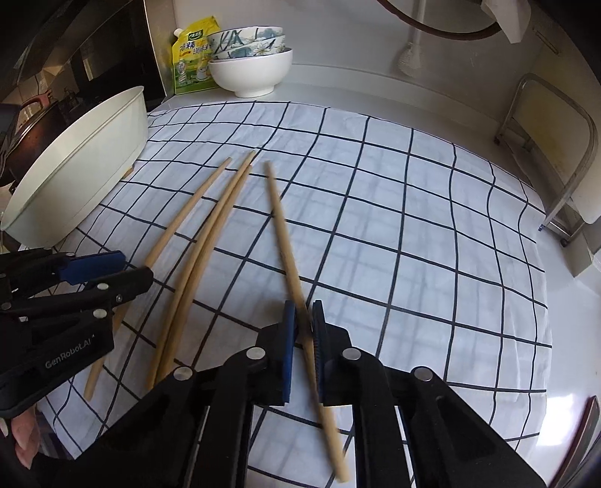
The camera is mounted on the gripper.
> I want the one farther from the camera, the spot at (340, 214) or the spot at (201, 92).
The spot at (201, 92)
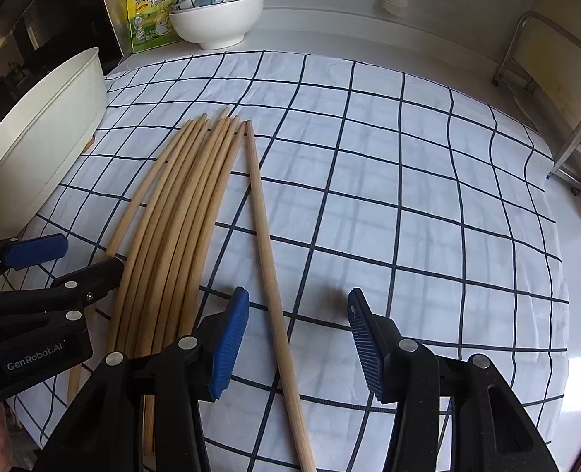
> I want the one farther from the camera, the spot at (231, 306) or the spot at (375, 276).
The spot at (375, 276)
